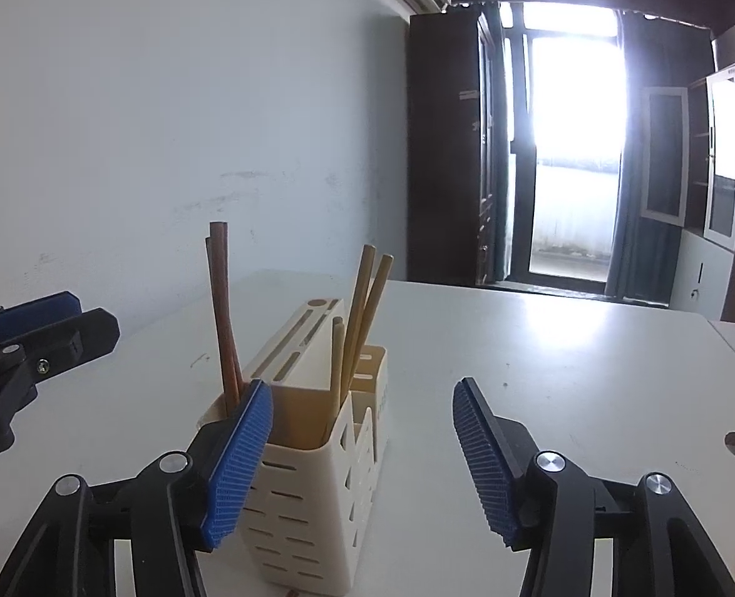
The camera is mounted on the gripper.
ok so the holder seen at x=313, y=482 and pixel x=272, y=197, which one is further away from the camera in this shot pixel x=272, y=197
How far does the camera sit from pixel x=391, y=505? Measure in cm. roughly 32 cm
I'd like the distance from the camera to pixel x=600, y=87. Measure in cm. roughly 225 cm
